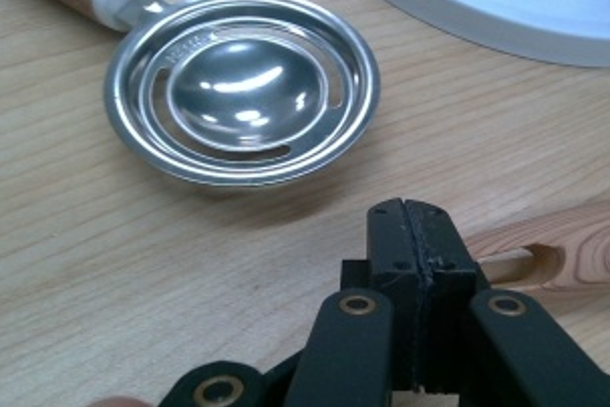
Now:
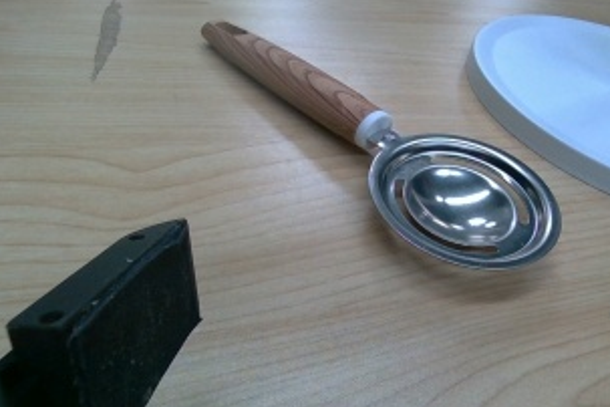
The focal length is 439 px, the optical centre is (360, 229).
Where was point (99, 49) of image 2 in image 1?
out of view
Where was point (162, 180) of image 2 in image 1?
out of view
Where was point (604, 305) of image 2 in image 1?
[445, 198]
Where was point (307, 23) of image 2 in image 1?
out of view
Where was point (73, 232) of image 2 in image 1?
out of view
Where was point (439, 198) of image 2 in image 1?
[220, 88]
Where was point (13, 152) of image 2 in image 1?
out of view
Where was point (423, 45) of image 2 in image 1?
out of view
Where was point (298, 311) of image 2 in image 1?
[6, 285]
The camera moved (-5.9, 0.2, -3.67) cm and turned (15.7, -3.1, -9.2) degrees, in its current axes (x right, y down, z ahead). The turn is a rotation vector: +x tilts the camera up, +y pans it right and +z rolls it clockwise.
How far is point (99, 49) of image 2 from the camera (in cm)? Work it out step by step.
Match in image 1: out of view, so can't triangulate
Depth ≈ 21.5 cm
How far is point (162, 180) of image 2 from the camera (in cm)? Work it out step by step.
Match in image 1: out of view, so can't triangulate
Depth ≈ 16.1 cm
